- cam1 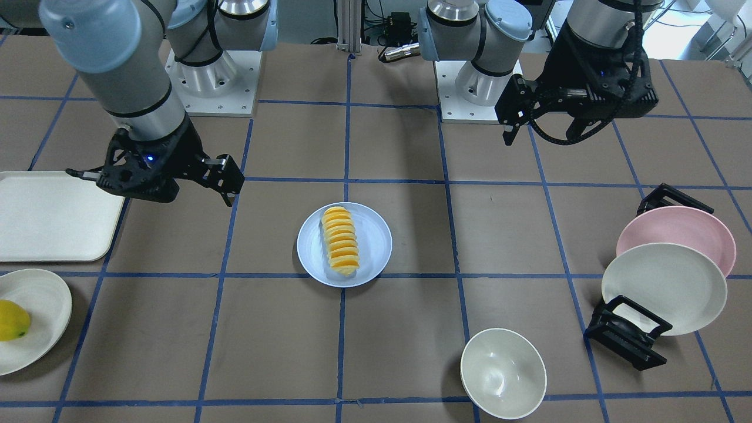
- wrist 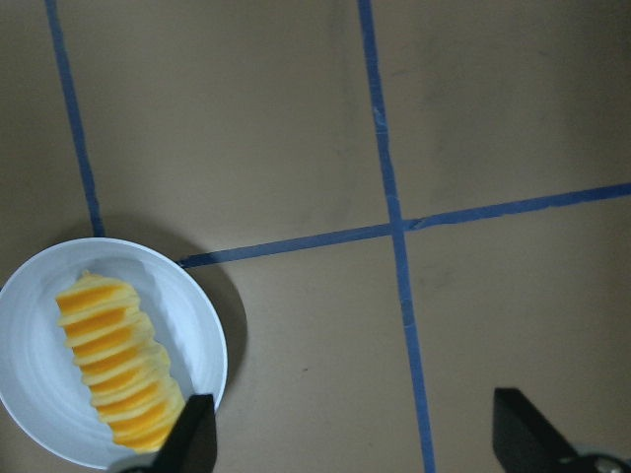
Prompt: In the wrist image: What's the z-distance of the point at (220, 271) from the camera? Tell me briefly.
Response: 38.6 cm or so.

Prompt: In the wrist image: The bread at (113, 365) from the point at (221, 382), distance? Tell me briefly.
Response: Estimated: 8.4 cm.

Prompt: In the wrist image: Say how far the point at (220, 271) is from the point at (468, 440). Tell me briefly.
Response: Somewhere around 26.0 cm.

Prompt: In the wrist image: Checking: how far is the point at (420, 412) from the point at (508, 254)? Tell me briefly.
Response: Straight line: 15.4 cm.

